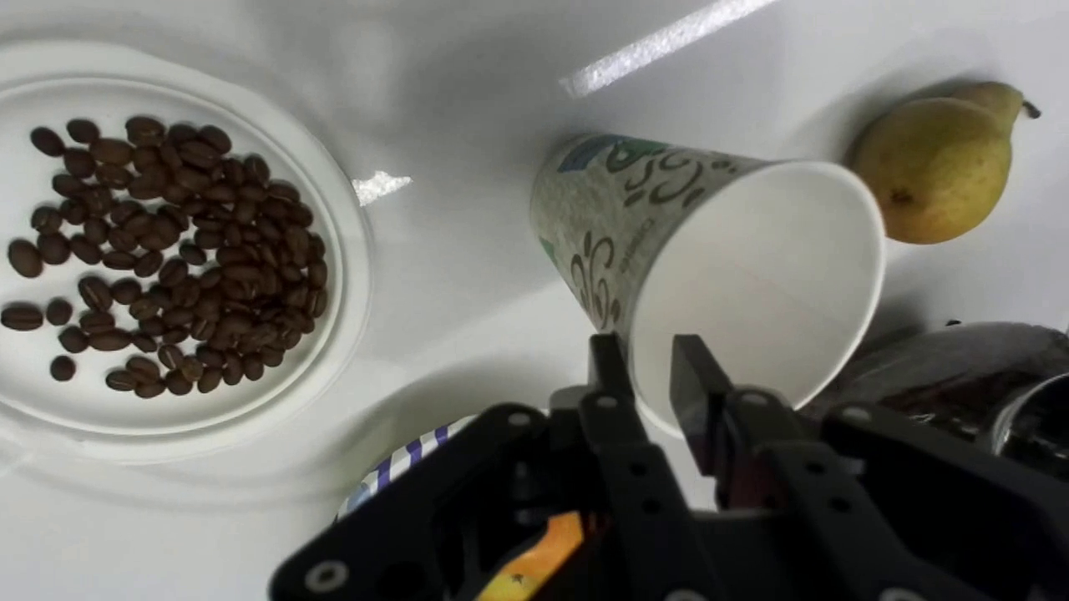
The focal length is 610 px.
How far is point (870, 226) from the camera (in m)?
0.168
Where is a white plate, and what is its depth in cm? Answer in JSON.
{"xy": [353, 284], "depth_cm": 23.5}
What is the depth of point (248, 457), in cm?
26.5
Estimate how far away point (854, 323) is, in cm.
18.4
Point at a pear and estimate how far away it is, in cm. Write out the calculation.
Pixel: (928, 167)
Edges: (917, 98), (985, 218)
Size in the image = sqrt((985 - 917)**2 + (218 - 98)**2) = 138 px
Actual size ~ 6.1 cm
Distance from the camera = focal length * actual size / size in the image = 610 * 6.1 / 138 = 27.0 cm
